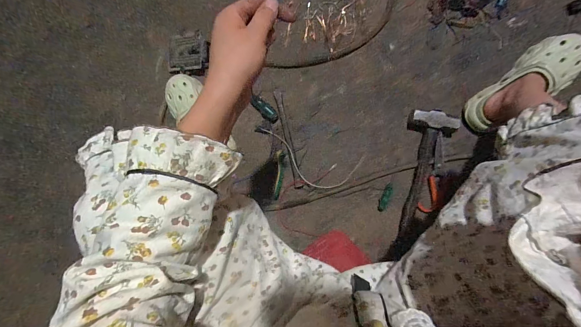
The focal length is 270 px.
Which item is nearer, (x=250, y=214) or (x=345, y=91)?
(x=250, y=214)

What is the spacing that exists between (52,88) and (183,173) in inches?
30.24

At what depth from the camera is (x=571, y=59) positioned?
0.558 meters

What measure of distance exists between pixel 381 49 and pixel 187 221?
2.072 feet

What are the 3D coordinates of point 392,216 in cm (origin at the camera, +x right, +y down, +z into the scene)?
(26.1, 13.7, 70.3)

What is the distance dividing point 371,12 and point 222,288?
2.260 ft

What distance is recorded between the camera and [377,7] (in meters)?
0.675

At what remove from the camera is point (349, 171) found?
2.370 feet

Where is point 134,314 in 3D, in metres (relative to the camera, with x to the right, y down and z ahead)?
(-0.125, 0.121, 0.219)

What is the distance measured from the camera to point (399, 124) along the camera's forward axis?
683 mm

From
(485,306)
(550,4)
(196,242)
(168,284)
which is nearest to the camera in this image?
(168,284)

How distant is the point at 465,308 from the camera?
0.334m

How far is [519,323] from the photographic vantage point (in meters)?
0.286

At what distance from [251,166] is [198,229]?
481mm

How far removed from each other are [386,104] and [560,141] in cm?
39.8

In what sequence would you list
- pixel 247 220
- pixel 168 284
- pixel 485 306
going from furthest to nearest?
pixel 247 220
pixel 485 306
pixel 168 284

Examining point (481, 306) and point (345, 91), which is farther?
point (345, 91)

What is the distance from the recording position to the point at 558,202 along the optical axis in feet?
0.728

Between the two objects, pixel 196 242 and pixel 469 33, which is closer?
pixel 196 242

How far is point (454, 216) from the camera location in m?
0.396

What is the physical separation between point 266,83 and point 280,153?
18.8 centimetres

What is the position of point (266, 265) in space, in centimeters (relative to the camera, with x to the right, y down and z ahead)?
(-3.8, 16.0, 43.0)

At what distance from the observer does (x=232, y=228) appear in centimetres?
37.7
